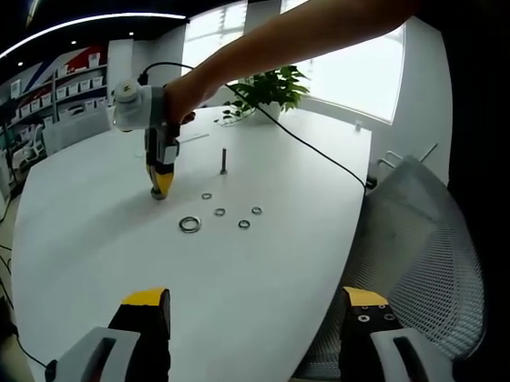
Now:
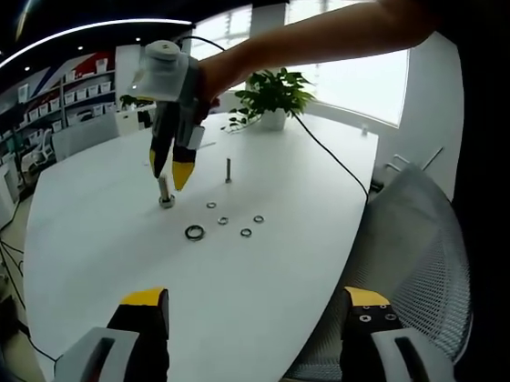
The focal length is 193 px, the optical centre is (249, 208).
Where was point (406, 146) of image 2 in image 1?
[399, 143]
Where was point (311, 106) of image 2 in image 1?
[304, 101]
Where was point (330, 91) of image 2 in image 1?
[322, 87]
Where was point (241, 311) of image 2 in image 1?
[242, 308]
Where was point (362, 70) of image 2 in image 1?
[356, 67]
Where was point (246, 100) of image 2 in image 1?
[240, 93]
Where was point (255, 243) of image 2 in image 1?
[253, 235]
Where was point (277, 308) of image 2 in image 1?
[280, 304]
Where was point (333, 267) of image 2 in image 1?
[335, 260]
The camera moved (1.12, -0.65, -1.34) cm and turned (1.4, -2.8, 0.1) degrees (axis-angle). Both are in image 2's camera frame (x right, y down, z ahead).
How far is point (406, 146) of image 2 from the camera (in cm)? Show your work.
Match in image 1: (399, 143)
Lens distortion: too large to triangulate
Depth ≈ 161.4 cm
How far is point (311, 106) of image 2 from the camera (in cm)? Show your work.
Match in image 1: (304, 101)
Lens distortion: too large to triangulate
Depth ≈ 220.3 cm
